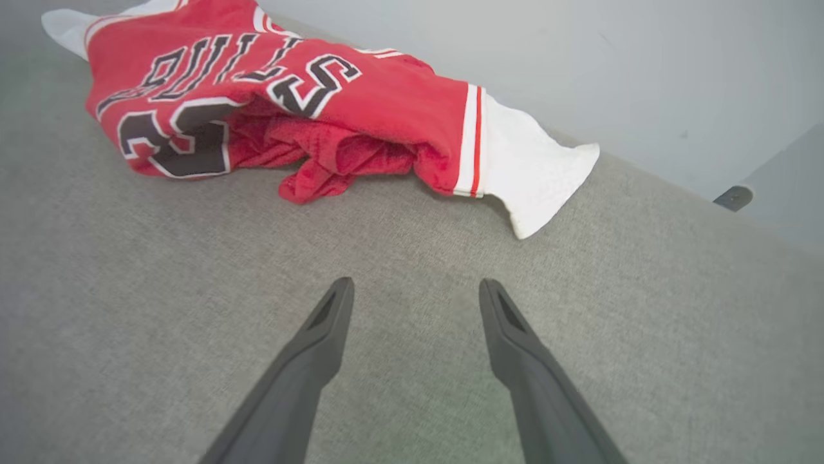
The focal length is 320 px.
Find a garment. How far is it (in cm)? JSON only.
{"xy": [224, 95], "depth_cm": 15.4}
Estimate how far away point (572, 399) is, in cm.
6.5
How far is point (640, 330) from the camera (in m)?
0.197
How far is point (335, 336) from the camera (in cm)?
8.6
